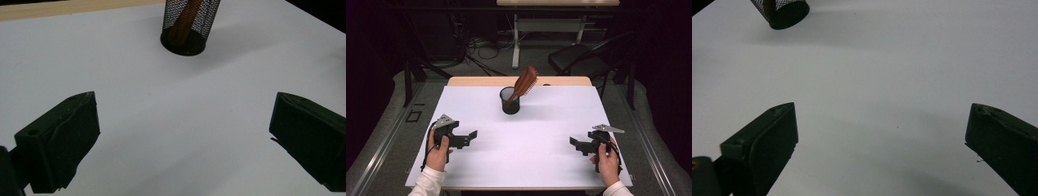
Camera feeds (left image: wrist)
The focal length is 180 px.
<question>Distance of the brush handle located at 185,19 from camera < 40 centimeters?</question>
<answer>yep</answer>
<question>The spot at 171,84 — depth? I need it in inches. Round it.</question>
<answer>about 10 inches</answer>
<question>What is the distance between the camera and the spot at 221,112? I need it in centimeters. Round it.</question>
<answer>about 24 centimeters</answer>
